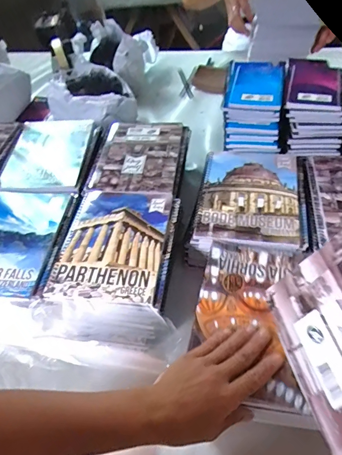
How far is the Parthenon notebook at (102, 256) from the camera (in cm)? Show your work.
Edge pixels: (42, 294), (171, 194)
Real size: about 23.8 cm
Apparent size = sqrt((171 - 42)^2 + (294 - 194)^2) = 163 px
Focal length: about 360 px
Distance = focal length * real size / apparent size = 360 * 23.8 / 163 = 52.6 cm
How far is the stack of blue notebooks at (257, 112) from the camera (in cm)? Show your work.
Edge pixels: (255, 62), (249, 151)
Real size: about 16.1 cm
Apparent size = sqrt((255 - 249)^2 + (151 - 62)^2) = 89 px
Distance = focal length * real size / apparent size = 360 * 16.1 / 89 = 65.1 cm
